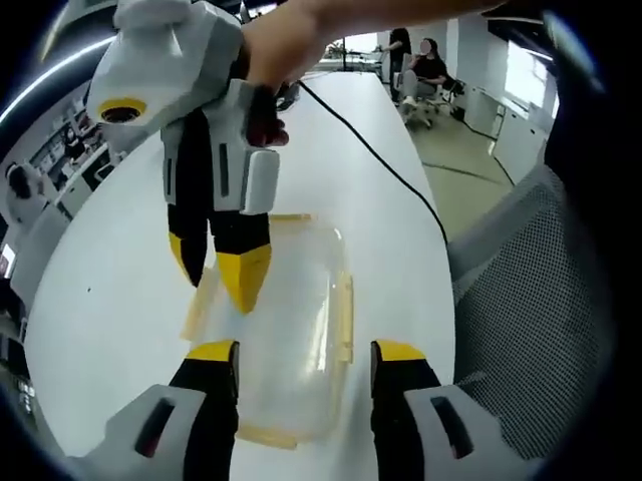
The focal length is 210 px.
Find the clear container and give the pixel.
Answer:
(293, 331)

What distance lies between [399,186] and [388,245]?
0.123 meters

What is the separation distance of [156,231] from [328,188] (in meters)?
0.309

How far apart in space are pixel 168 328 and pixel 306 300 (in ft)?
0.578

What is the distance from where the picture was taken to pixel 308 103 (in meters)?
0.628

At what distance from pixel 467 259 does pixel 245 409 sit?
29.8cm

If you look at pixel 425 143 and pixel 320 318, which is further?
pixel 425 143

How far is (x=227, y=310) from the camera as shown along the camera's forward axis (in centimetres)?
21.3

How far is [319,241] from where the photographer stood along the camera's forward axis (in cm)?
26.0

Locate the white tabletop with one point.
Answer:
(120, 291)

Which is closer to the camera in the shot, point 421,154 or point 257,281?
point 257,281

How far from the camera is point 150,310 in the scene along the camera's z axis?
0.698 ft

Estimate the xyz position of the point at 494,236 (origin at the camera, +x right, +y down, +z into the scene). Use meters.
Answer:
(0.203, -0.008, 0.179)

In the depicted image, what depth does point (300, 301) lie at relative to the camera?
21.5 cm

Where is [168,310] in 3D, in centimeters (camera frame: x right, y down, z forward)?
(-18.7, 8.4, 21.3)

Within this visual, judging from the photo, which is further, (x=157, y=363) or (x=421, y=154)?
(x=421, y=154)

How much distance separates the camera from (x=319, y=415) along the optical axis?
0.468ft

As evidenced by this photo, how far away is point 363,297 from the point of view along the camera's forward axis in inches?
8.34

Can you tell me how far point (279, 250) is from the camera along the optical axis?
0.842 feet
